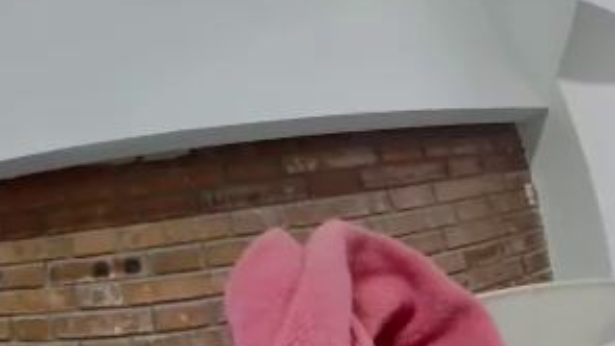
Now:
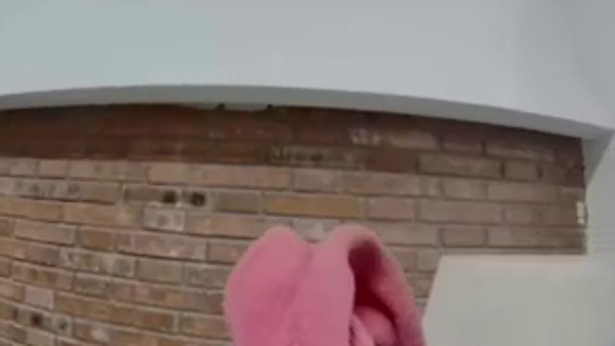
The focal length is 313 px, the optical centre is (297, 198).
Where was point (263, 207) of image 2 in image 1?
[205, 260]
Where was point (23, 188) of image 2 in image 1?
out of view
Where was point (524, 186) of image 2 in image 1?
[470, 181]
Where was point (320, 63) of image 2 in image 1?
[237, 96]
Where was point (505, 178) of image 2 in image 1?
[450, 177]
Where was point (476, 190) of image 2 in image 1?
[424, 196]
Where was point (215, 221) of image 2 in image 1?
[156, 287]
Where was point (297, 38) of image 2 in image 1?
[209, 72]
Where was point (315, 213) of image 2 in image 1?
hidden
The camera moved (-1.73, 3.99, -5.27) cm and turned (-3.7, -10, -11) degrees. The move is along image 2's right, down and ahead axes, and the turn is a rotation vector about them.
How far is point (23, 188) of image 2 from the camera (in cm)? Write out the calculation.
In image 1: out of view, so can't triangulate
Depth by eye ≈ 71.6 cm
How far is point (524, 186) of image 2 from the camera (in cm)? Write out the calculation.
In image 1: (470, 181)
Lens distortion: too large to triangulate
Depth by eye ≈ 71.5 cm
